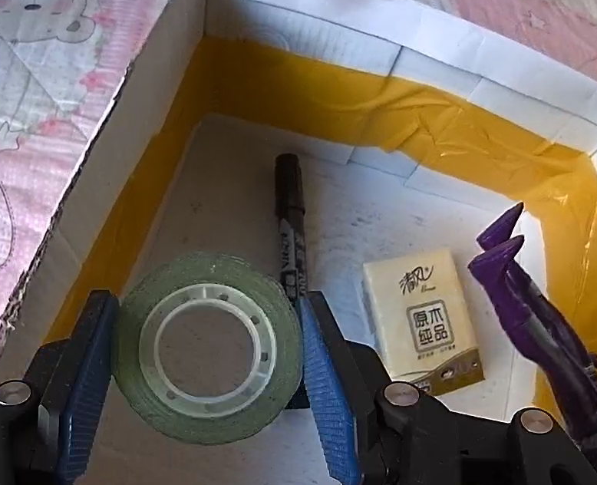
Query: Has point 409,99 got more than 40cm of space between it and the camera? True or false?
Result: False
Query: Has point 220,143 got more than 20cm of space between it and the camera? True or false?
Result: True
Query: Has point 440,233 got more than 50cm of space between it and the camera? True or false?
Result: False
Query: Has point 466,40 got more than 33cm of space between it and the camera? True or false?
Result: False
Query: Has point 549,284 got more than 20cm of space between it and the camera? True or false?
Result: True
